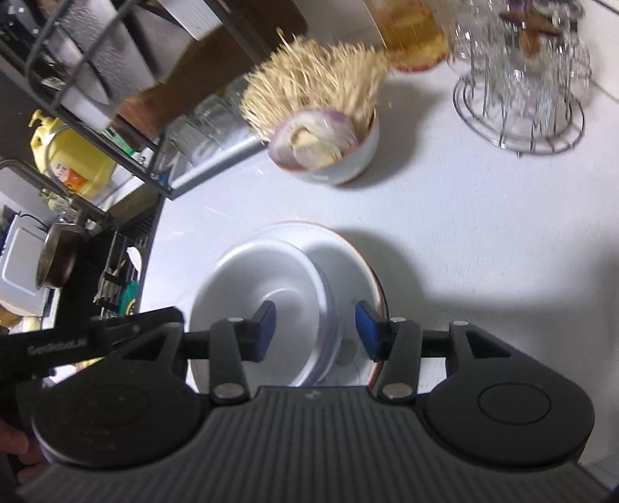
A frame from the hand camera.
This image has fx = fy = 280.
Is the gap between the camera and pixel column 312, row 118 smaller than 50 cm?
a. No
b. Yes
b
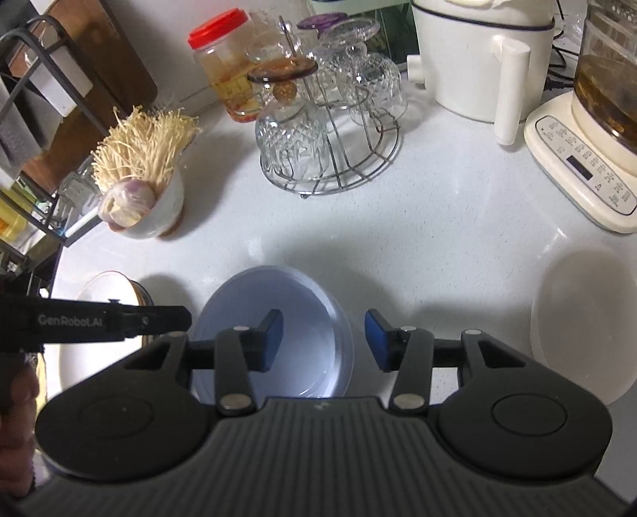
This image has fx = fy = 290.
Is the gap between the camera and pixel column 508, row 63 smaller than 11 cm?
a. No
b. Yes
a
